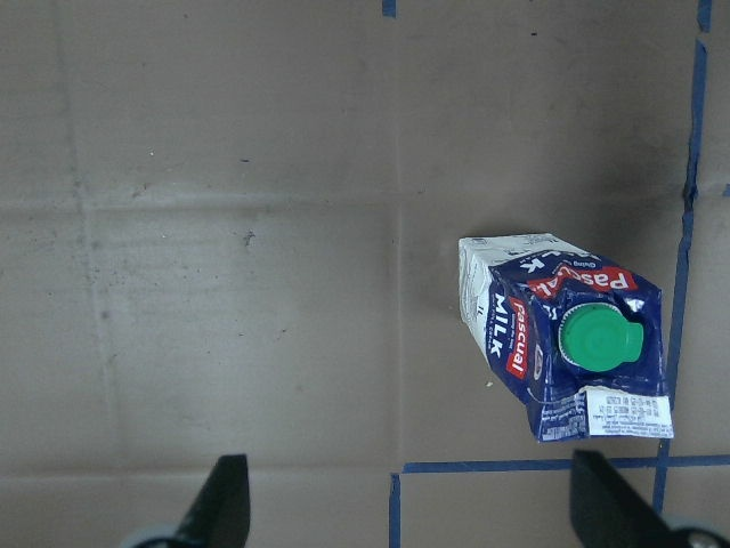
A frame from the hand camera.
Which is further off, the point at x=419, y=69 or the point at x=332, y=501? Answer in a sentence.

Given the point at x=419, y=69 and the point at x=332, y=501, the farther one from the lens is the point at x=332, y=501.

Depth of the point at x=232, y=174 from the viewer? In inches, please. Answer in a sentence.

The point at x=232, y=174 has a depth from the camera of 16.6 inches.

Is it the case that the point at x=650, y=292 is closer to the camera than the point at x=261, y=191?

yes

From the camera, how far is the point at x=32, y=276? In inches, please. Tell me briefly.

The camera depth at the point at x=32, y=276 is 17.2 inches.

Find the depth of the point at x=330, y=524. In inches, please. Answer in a sentence.

From the viewpoint of this photo, the point at x=330, y=524 is 19.1 inches away.

